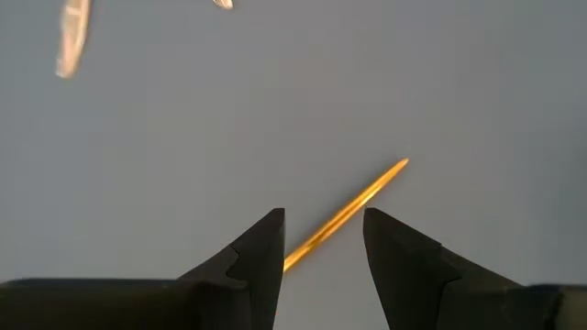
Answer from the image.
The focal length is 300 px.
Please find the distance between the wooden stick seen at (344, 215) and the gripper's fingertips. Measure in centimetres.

8.6 cm

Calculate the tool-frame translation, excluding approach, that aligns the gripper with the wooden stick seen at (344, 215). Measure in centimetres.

2.1 cm to the right, 3.9 cm down

